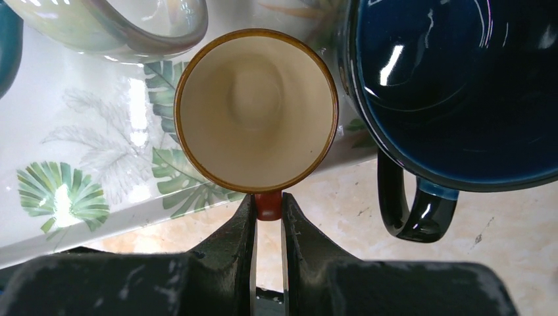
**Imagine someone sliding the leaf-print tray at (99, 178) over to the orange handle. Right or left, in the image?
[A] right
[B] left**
A

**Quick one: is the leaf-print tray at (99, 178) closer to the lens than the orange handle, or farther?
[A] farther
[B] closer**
A

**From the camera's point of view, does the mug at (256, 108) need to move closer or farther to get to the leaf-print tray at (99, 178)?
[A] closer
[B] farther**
B

